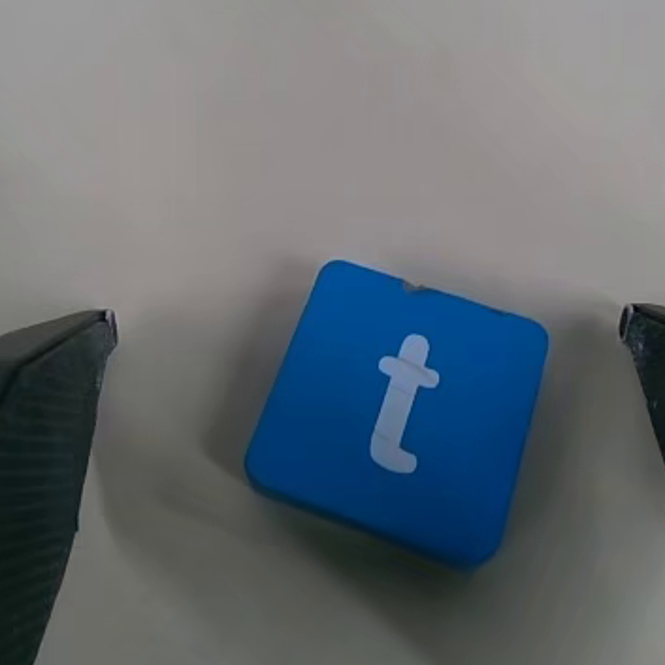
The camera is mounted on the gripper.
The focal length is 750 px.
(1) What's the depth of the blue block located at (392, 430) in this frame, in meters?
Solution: Maybe 0.090 m.
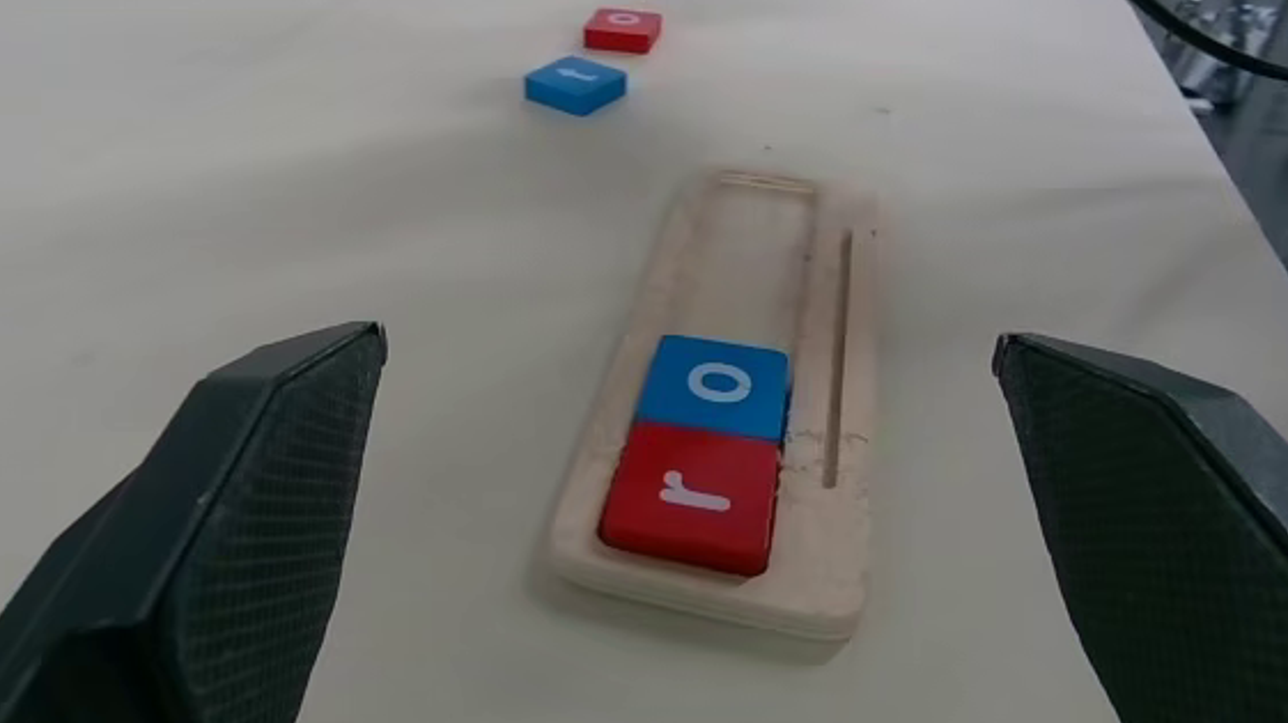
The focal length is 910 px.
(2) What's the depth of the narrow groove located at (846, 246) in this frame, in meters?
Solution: Maybe 0.289 m.
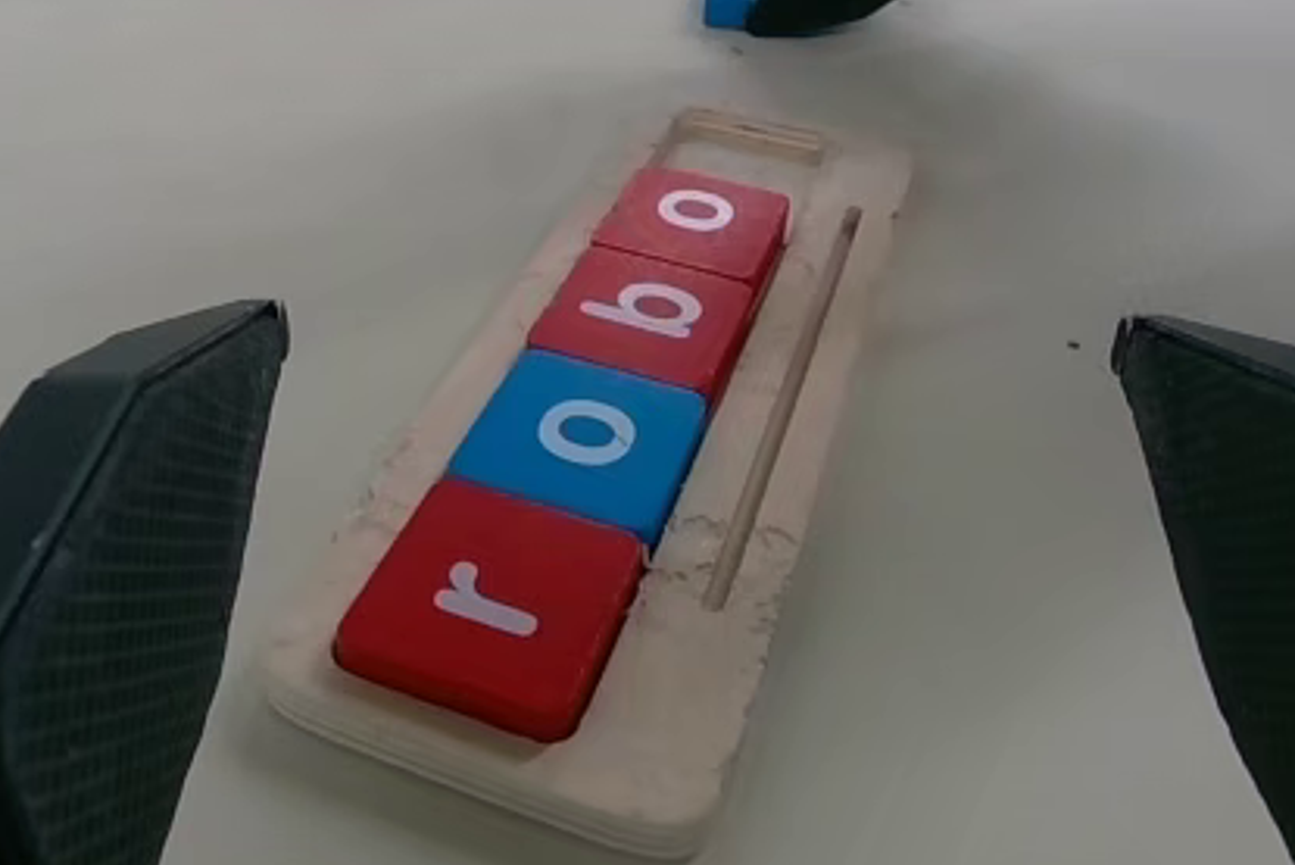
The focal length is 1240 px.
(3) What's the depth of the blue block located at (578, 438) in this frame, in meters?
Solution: Maybe 0.194 m.
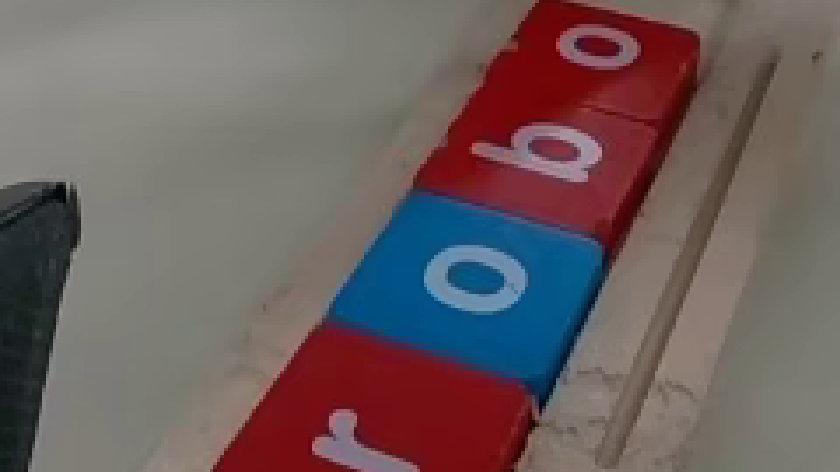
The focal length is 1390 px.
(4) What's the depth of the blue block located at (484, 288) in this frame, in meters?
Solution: Maybe 0.206 m.
